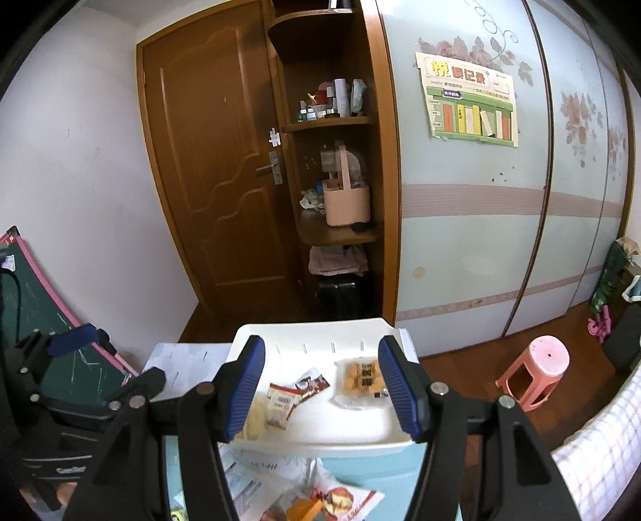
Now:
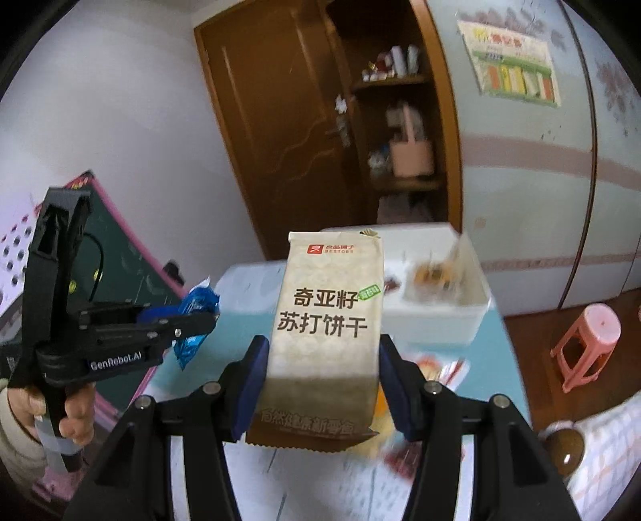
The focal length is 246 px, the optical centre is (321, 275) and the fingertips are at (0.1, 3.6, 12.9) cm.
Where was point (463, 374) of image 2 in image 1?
[373, 504]
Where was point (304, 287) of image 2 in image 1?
out of view
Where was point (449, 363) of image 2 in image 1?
[360, 495]
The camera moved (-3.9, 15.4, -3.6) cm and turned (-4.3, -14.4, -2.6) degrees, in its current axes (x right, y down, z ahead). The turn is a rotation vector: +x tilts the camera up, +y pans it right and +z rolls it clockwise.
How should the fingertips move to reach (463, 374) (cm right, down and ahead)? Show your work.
In image 1: (373, 504)
Lens distortion: too large to triangulate
Estimated depth: about 23.2 cm
Right of the camera: about 16.4 cm
Down from the camera: about 11.4 cm
From the fingertips = (right, down, depth) - fingertips = (16.4, 11.4, 23.2) - (0.1, 3.6, 12.9) = (16.3, 7.8, 10.3) cm
If I closed now, would that point be between the fingertips? no
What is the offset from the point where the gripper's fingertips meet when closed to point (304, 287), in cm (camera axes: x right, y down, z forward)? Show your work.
In image 1: out of view, so can't triangulate
Estimated depth: about 12.6 cm
Right of the camera = (x - centre x) * depth / focal length = (304 - 321) * 12.6 / 246 = -0.9 cm
Down from the camera = (y - centre y) * depth / focal length = (287 - 275) * 12.6 / 246 = 0.6 cm
From the fingertips = (right, down, depth) - fingertips = (-0.9, 0.6, 12.6) - (0.1, 3.6, 12.9) = (-1.0, -3.0, -0.3) cm
If I closed now, would that point be between the fingertips? no
